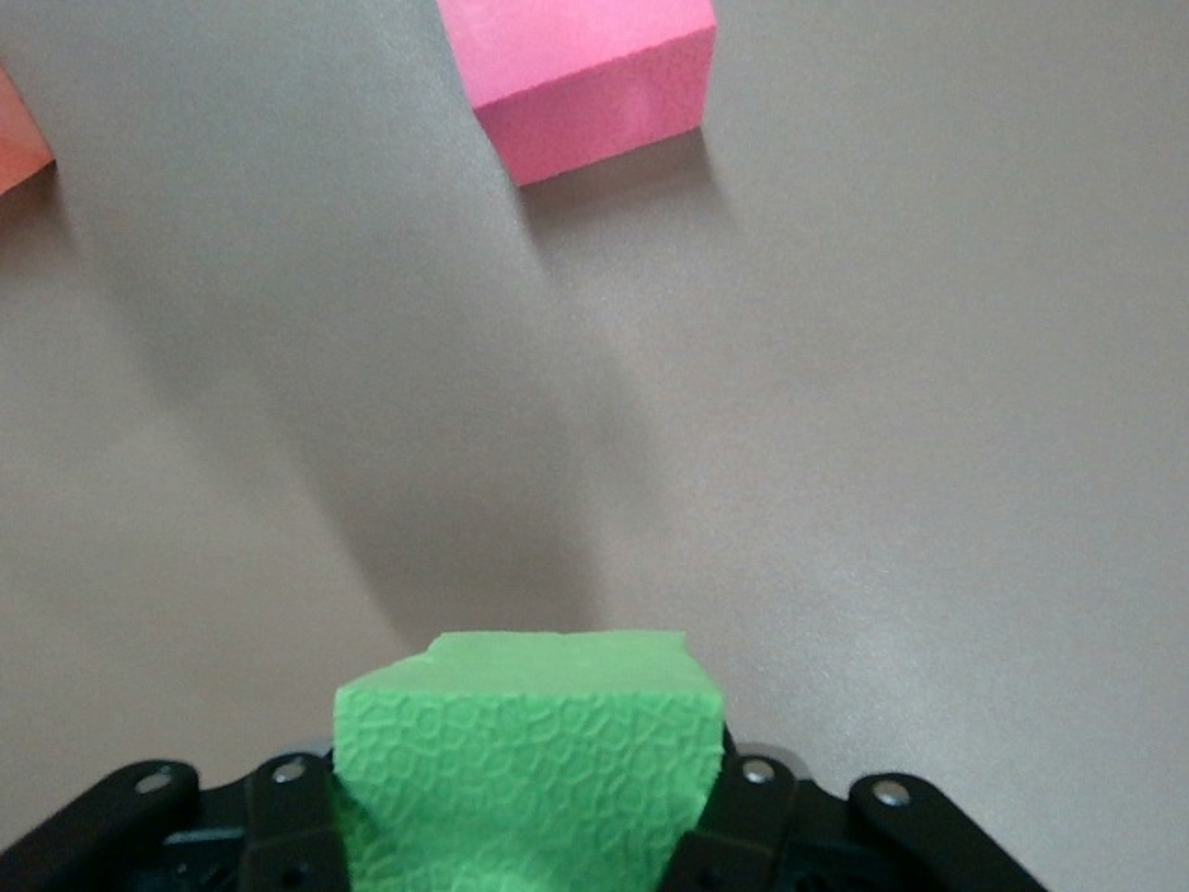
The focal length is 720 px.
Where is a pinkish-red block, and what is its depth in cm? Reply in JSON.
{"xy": [576, 82], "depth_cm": 17.0}
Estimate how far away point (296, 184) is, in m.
0.230
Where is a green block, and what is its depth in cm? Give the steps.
Position in the image: (509, 760)
Opposite edges: (335, 761), (718, 761)
Apparent size = 718 - 335 = 383 px
Physical size ≈ 6.1 cm
Distance from the camera = focal length * physical size / apparent size = 720 * 6.1 / 383 = 11.5 cm
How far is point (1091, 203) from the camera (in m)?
0.216
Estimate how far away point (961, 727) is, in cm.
22.8
